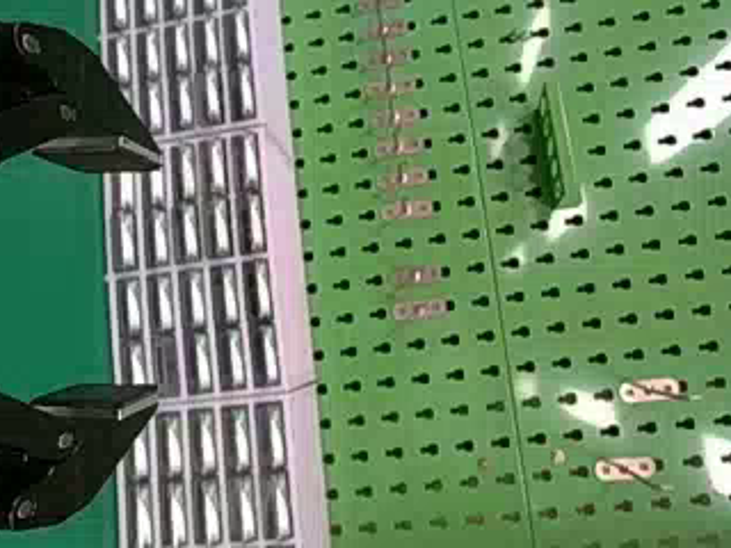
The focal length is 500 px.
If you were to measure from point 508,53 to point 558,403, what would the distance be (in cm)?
52.9

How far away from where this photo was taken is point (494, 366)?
715 millimetres

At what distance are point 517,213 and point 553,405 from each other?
0.915 feet

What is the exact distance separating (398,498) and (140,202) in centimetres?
53.3

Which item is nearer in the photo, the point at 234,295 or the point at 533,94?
the point at 234,295

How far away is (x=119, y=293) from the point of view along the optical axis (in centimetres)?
61.9

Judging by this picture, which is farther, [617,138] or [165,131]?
[617,138]

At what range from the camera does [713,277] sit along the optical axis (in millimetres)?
677

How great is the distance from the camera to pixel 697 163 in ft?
2.298

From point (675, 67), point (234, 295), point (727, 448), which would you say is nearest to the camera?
point (234, 295)

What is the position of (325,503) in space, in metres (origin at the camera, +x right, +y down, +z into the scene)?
(-0.056, 0.324, 0.691)

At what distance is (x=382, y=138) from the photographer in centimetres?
76.5

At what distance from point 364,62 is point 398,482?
0.642 metres

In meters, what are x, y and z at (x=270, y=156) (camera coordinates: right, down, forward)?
(-0.125, -0.155, 0.652)

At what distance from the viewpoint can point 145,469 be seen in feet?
1.903

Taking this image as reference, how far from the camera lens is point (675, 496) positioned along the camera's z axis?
647 mm

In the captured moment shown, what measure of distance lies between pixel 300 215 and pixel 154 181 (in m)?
0.218

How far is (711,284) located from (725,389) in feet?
0.472

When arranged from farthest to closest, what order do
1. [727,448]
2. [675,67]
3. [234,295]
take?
[675,67], [727,448], [234,295]

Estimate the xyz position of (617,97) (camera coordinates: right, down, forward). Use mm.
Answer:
(376, -264, 728)

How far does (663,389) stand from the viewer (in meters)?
0.666

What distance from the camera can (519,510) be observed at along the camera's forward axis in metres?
0.671

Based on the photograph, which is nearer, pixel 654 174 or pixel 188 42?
pixel 188 42
